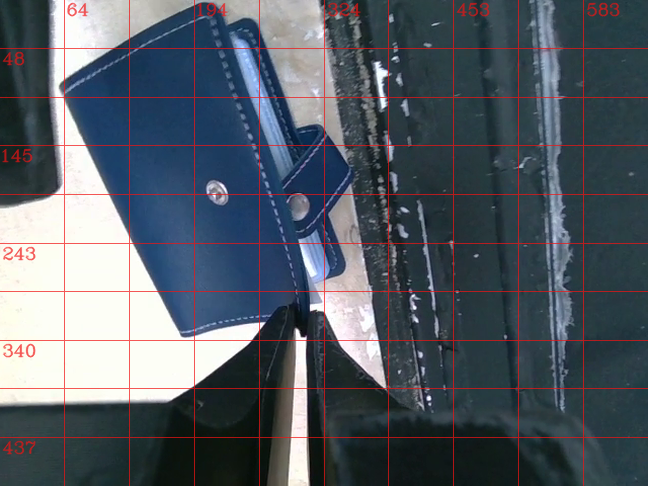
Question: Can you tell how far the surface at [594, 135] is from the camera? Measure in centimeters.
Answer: 16.4 cm

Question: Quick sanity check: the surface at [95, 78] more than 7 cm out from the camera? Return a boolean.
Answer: true

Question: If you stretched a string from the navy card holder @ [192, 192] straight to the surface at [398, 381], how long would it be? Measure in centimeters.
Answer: 12.6 cm

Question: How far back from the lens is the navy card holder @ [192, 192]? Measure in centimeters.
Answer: 14.7 cm

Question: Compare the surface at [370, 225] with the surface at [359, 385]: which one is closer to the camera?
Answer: the surface at [359, 385]

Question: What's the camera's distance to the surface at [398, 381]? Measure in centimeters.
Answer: 20.2 cm

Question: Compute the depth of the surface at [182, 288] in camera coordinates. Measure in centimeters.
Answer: 16.7 cm

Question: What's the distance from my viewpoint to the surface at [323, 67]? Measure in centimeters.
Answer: 16.5 cm

